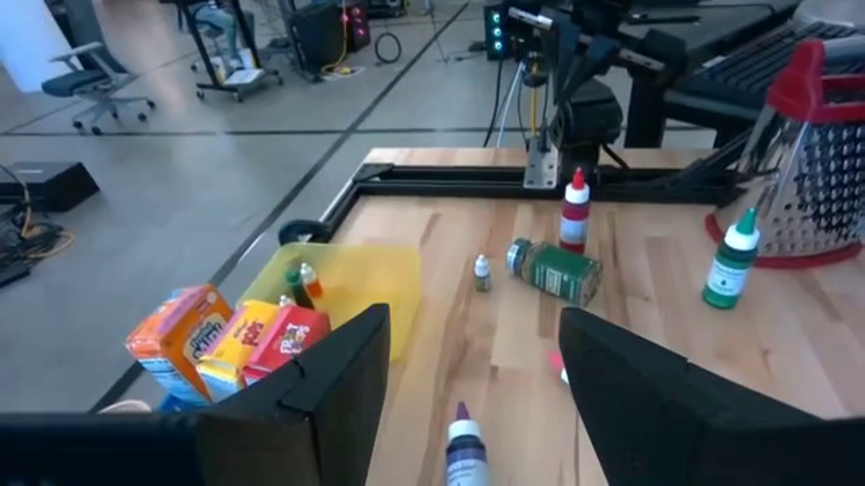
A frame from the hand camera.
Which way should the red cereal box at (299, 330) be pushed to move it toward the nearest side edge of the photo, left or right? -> left
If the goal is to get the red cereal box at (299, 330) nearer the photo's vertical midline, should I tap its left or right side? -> left
